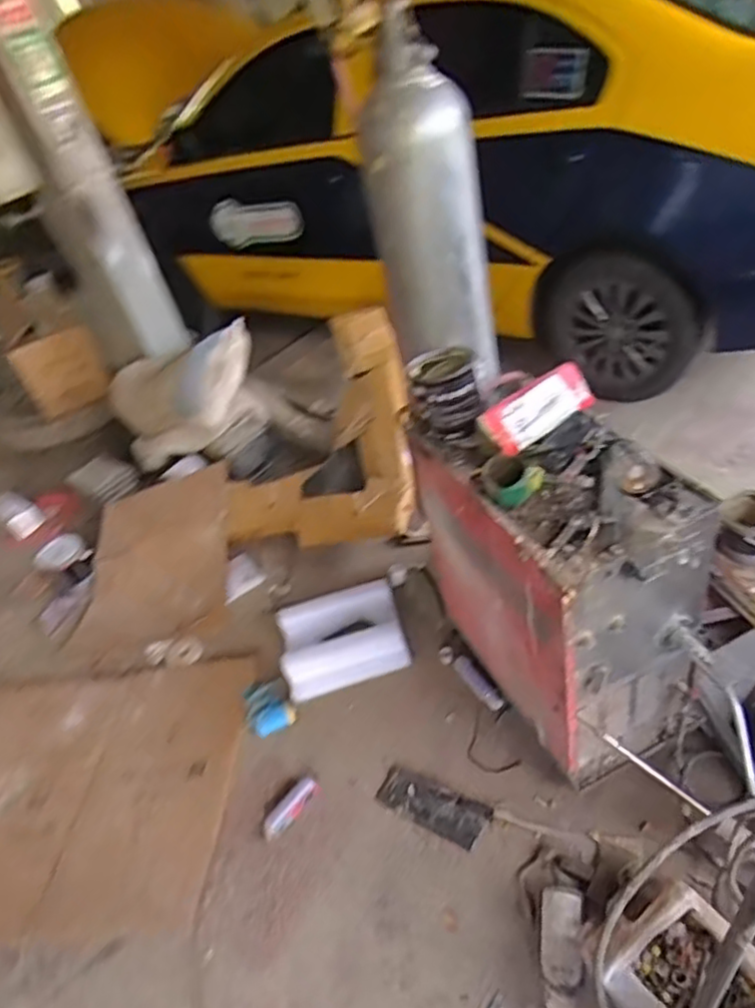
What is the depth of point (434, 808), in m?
1.608
